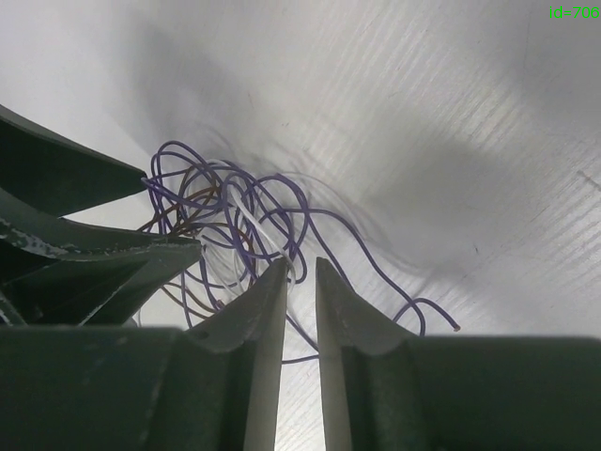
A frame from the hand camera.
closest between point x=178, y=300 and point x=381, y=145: point x=381, y=145
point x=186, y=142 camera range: 21.0 cm
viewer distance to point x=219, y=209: 20.7 cm
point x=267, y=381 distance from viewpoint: 7.7 cm
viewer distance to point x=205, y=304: 24.0 cm
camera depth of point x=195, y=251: 18.7 cm
